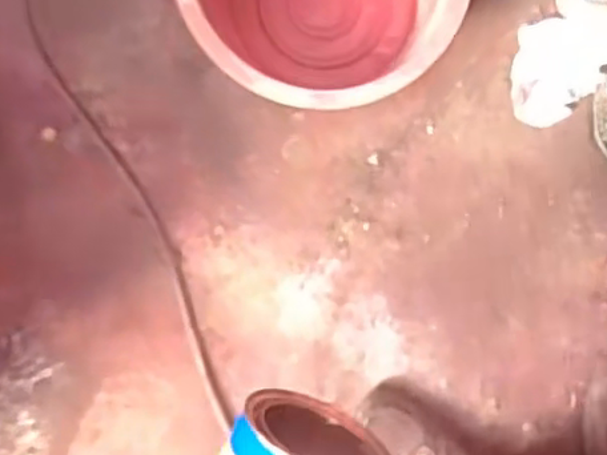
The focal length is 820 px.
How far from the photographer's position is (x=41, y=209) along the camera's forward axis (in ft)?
3.363

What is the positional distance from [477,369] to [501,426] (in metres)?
0.079

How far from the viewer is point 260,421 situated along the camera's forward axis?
514 mm

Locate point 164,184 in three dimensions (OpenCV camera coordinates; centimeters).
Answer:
(-16.2, -4.9, 99.0)

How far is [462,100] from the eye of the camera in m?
1.017

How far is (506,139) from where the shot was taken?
1.016 m

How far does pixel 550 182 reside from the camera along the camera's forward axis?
1.012m

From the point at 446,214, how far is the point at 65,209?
463mm

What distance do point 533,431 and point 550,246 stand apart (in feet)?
0.771

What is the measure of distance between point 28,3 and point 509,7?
570 millimetres

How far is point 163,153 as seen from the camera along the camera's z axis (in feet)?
3.271

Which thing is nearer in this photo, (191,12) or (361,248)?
(191,12)

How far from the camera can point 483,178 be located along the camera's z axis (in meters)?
1.022

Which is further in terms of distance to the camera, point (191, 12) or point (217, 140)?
point (217, 140)

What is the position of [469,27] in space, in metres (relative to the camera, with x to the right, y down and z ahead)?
(0.206, -0.245, 1.011)

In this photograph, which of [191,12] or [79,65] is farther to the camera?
[79,65]

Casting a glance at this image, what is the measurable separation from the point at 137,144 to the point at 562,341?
0.581 metres

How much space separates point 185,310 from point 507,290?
1.323ft

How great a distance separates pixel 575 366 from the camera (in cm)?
101.7

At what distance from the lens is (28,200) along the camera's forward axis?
1028 mm

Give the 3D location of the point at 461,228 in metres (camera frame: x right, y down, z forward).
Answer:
(0.200, 0.002, 1.020)
